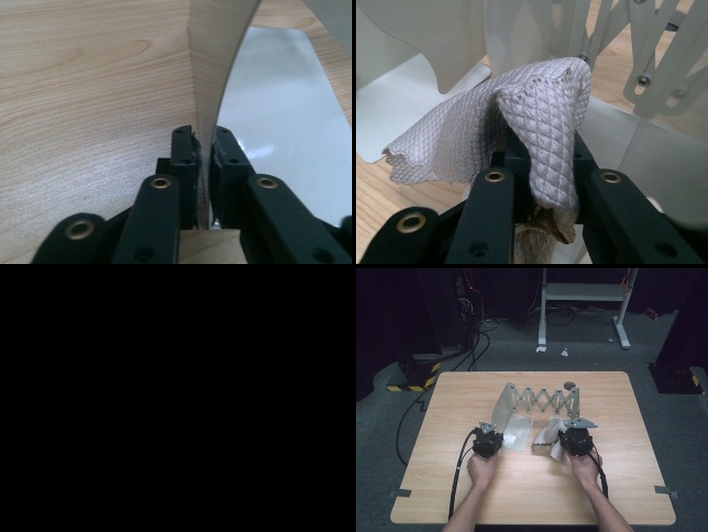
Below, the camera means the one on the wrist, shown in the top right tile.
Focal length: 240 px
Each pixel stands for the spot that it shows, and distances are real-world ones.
Input: Can you estimate how far point (387,166) is from point (415,79)? No need to be exact.
Output: 94 millimeters
Input: Please compare point (429,87) and the pale quilted cloth @ (529,127) and say which is nearer to the camera.
Output: The pale quilted cloth @ (529,127)
Input: ok so point (457,186) and point (610,134), which one is further away from the camera in this shot
Output: Point (610,134)
Input: Does point (591,186) sit beyond the 50 millimeters mark from the camera?
Output: Yes
